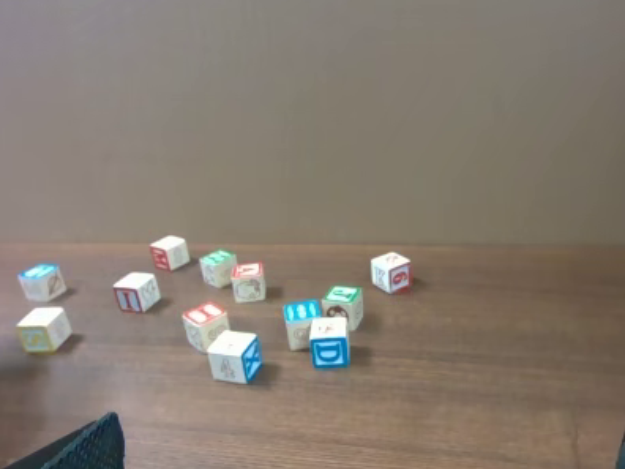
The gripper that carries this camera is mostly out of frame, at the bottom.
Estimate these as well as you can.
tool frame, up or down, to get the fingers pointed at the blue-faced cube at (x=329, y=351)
It's down.

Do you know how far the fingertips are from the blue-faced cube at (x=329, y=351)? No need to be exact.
Around 32 cm to the blue-faced cube at (x=329, y=351).

